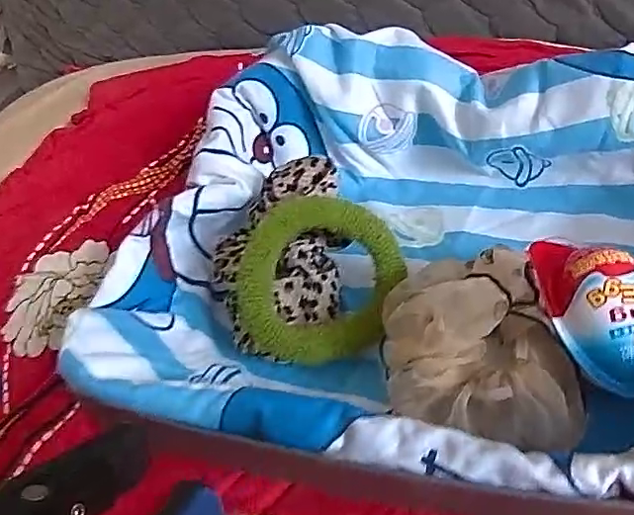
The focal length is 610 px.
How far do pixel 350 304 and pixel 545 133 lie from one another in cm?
13.7

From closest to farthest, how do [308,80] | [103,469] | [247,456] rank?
[103,469], [247,456], [308,80]

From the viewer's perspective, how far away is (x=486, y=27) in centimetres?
54.7

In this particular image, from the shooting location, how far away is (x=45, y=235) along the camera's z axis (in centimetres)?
40.8

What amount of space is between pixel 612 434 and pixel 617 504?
0.050 metres

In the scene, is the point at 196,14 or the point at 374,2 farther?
the point at 196,14

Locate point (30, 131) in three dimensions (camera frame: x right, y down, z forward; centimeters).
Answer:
(-31.1, -13.6, 59.0)

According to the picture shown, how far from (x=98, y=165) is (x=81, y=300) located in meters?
0.146

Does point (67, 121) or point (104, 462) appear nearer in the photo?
point (104, 462)

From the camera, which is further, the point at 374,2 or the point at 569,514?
the point at 374,2

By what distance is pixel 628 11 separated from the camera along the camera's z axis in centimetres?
48.0

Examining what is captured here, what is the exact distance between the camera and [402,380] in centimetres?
22.8

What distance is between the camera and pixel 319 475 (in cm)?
22.7

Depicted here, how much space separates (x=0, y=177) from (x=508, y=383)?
0.508 meters

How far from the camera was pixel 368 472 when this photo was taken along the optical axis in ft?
0.677

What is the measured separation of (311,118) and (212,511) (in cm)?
29.7

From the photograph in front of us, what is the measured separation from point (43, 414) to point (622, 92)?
0.353 meters

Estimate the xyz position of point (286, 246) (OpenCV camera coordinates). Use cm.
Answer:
(-1.4, -0.5, 27.2)

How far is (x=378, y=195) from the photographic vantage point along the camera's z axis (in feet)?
1.208

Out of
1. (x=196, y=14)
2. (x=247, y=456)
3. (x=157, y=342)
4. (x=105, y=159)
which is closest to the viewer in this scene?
(x=247, y=456)

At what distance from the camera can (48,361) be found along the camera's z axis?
0.334 meters

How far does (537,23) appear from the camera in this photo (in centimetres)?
52.3

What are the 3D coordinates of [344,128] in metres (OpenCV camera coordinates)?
(0.015, -0.077, 0.356)
